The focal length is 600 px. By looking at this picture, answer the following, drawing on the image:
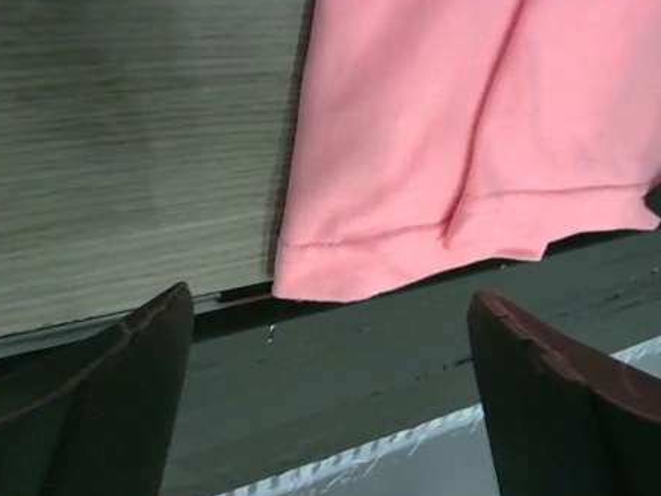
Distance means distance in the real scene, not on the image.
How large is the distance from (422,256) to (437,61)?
0.069 metres

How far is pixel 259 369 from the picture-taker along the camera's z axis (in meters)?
0.225

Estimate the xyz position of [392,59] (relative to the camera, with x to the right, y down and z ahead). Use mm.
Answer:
(17, -52, 162)

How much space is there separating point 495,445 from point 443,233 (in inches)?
3.62

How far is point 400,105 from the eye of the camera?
17.4cm

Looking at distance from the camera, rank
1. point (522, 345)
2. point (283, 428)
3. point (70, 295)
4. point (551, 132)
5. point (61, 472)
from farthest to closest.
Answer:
point (283, 428), point (551, 132), point (70, 295), point (522, 345), point (61, 472)

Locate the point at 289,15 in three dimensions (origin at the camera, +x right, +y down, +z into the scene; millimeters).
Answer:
(-10, -56, 142)

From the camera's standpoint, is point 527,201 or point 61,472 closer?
point 61,472

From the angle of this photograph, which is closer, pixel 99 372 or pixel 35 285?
pixel 99 372

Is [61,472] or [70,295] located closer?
[61,472]

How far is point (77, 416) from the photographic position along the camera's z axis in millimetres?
86

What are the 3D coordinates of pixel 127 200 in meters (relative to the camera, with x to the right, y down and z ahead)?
(-0.053, -0.013, 0.156)

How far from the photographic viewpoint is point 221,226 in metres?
0.176

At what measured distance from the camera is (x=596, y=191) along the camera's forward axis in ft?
0.787

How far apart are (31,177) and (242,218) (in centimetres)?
5.8

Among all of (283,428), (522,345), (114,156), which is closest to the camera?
(522,345)

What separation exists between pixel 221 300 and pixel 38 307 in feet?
0.179

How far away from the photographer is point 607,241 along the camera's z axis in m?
0.280

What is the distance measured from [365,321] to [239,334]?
5.2 centimetres

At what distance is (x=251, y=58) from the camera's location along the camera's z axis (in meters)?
0.145

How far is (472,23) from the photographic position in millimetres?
166

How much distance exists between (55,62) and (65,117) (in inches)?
0.52

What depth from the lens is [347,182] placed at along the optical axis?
0.178 meters
